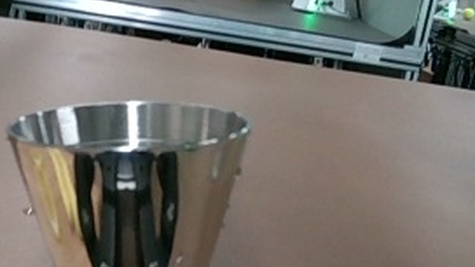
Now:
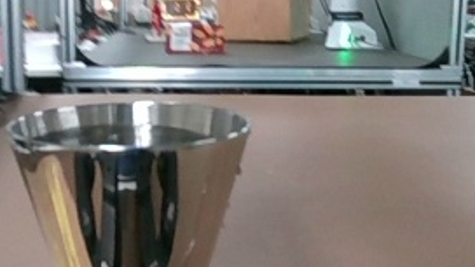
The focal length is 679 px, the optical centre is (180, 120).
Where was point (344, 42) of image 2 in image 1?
[312, 5]
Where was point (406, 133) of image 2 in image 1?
[356, 116]
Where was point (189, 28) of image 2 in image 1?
out of view
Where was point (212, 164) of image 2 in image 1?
moved
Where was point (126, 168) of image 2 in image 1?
moved
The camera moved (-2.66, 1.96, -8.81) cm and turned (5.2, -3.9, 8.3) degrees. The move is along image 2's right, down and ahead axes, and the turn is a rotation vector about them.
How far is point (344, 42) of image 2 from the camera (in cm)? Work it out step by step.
Same point in image 1: (312, 5)
Lens distortion: small
Without the rotation = (312, 5) rotated by (-5.2, 3.9, -8.3) degrees = (345, 45)
Shift in y = 45 - 42 = 3 px, too small to triangulate
Estimated depth ~ 258.0 cm
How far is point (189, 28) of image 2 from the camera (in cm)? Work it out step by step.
Same point in image 1: out of view, so can't triangulate
Estimated depth ~ 251.0 cm
